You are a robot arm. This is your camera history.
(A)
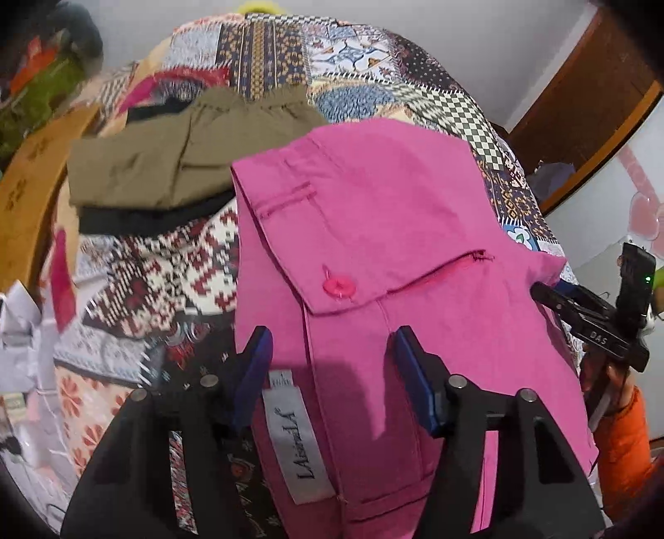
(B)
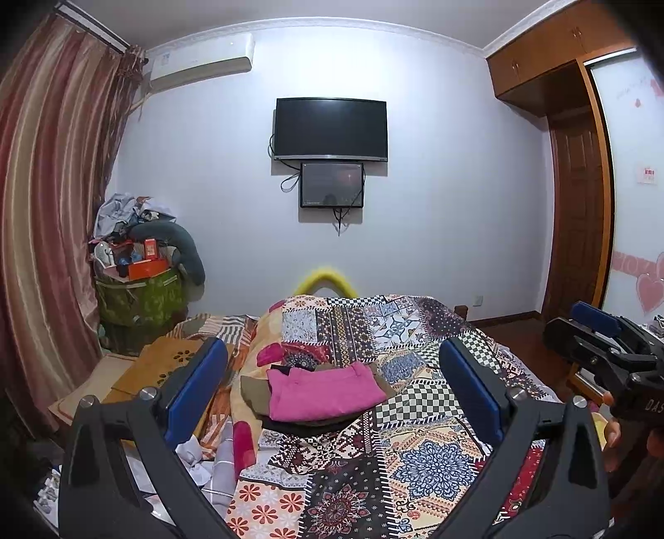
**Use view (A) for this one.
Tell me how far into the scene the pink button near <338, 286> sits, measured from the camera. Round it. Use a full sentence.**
The pink button near <338, 286> sits 13 centimetres from the camera.

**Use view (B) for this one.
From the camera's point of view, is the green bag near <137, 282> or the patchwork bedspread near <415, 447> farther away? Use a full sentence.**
Seen from the camera, of the patchwork bedspread near <415, 447> and the green bag near <137, 282> the further one is the green bag.

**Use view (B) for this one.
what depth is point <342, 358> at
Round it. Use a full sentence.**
The range from the camera to point <342, 358> is 77 centimetres.

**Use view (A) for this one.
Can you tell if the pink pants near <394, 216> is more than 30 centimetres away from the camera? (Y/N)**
N

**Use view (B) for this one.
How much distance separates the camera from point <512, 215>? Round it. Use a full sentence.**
The camera is separated from point <512, 215> by 175 centimetres.

